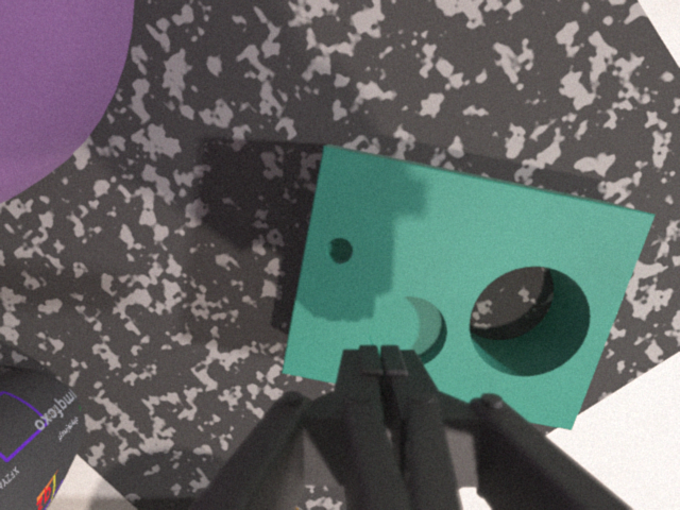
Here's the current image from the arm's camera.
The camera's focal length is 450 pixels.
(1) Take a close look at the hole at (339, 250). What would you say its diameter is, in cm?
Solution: 1.0
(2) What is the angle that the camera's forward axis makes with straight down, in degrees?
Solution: 15
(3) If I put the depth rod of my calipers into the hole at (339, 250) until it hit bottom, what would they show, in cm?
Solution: 0.5
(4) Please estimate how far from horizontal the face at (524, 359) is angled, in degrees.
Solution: 90
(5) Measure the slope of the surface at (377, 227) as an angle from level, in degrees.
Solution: 0
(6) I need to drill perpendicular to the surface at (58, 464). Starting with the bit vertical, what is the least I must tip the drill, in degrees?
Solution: 81
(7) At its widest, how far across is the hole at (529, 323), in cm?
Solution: 4.6
